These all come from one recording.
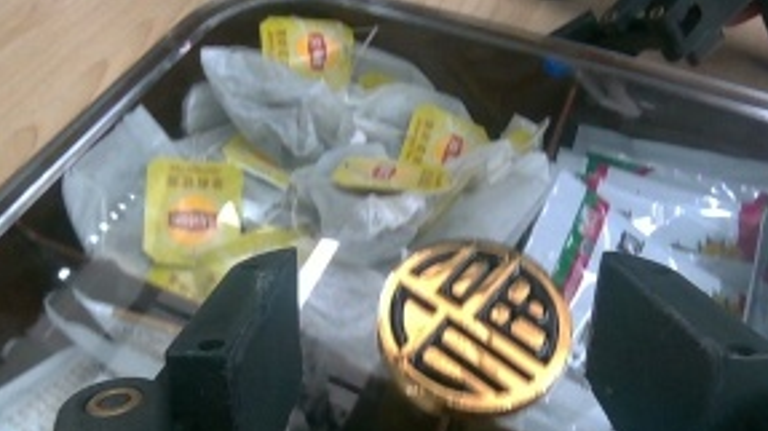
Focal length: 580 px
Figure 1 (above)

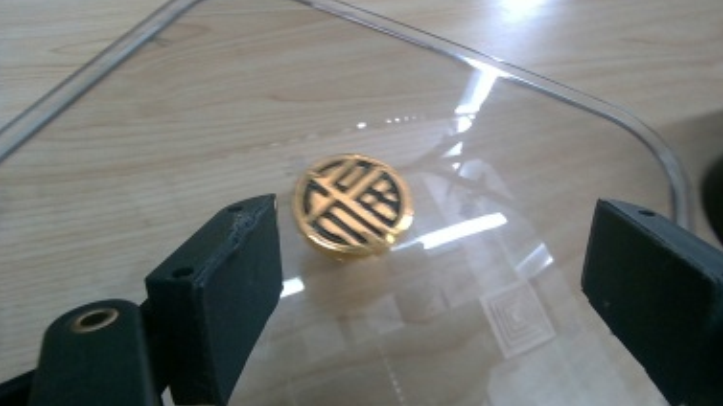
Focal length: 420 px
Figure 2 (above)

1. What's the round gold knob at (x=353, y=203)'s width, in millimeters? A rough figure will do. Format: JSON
{"answer_mm": 32}
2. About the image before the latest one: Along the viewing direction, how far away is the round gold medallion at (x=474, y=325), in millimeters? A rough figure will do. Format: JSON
{"answer_mm": 98}
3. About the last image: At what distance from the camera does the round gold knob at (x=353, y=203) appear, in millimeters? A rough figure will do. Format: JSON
{"answer_mm": 116}
